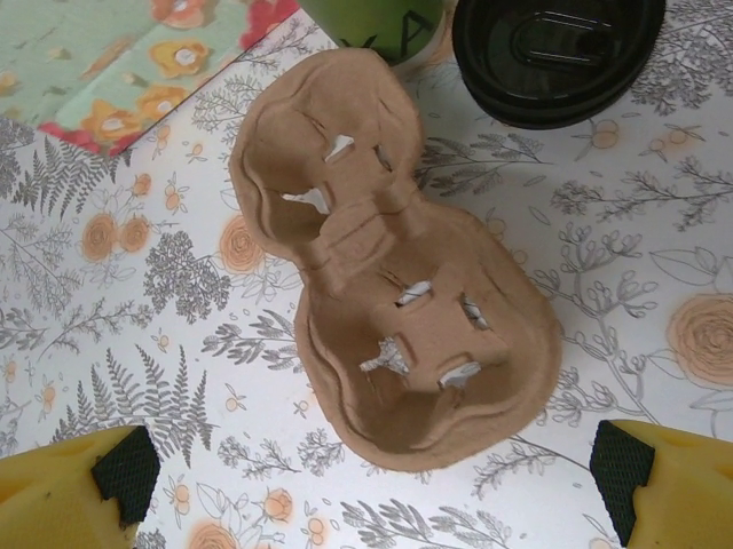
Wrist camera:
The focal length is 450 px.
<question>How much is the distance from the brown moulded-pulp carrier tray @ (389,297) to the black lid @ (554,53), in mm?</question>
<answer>It's about 145 mm.</answer>
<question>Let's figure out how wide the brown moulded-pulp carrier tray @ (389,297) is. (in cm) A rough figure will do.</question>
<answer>About 9 cm.</answer>
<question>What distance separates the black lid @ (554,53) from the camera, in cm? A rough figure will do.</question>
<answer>Looks like 21 cm.</answer>
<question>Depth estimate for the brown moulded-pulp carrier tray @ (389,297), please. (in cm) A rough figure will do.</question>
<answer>Around 24 cm.</answer>
